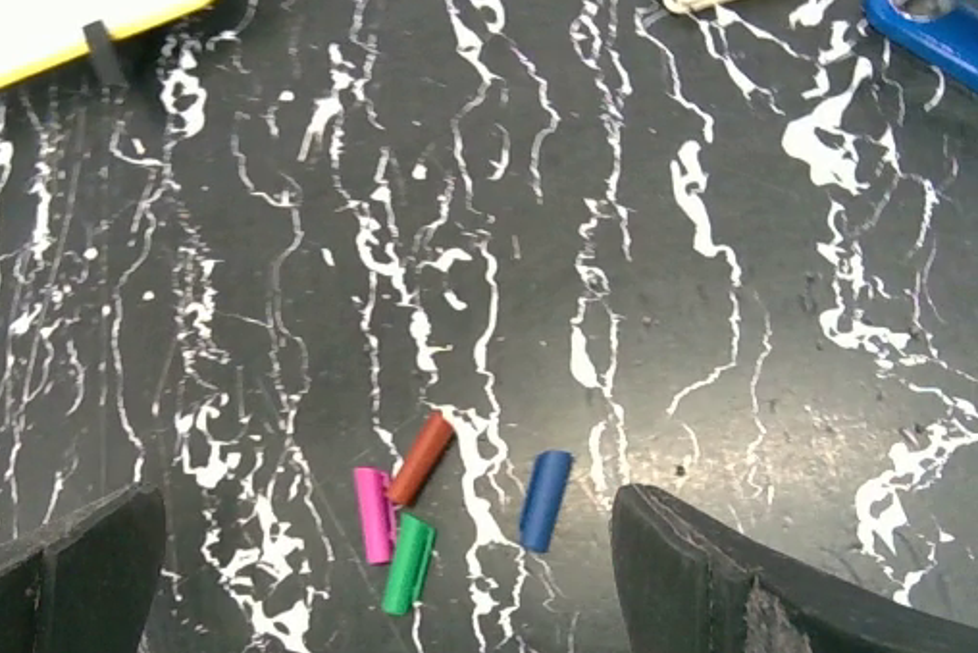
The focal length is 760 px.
If a robot asked for the leftmost of the blue cap at pixel 553,463 and the magenta cap at pixel 370,480 picked the blue cap at pixel 553,463, did it make a mistake?
Answer:
yes
If the blue cap at pixel 553,463 were turned to face toward the magenta cap at pixel 370,480, which way would it face in the image, left or right?
Answer:
left
